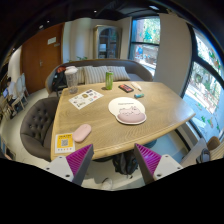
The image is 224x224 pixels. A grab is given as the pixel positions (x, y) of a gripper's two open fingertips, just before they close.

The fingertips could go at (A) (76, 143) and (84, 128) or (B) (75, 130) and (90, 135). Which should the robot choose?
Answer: B

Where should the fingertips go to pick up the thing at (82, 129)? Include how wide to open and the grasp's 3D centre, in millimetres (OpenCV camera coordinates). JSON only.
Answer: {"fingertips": [[75, 129], [89, 137]], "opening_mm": 85, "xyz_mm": [-135, 97, 372]}

